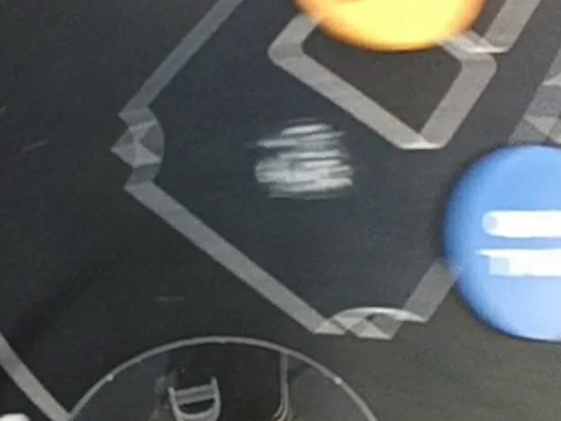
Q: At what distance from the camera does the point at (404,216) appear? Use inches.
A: Its depth is about 5.6 inches.
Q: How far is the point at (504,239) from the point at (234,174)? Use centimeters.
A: Looks like 6.9 centimeters.
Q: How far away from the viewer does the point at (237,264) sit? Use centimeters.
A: That's 13.9 centimeters.
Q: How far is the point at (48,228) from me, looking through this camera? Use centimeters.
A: Roughly 14.0 centimeters.
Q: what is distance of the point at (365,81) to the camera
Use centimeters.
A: Maybe 15.1 centimeters.
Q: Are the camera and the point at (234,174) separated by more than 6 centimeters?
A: Yes
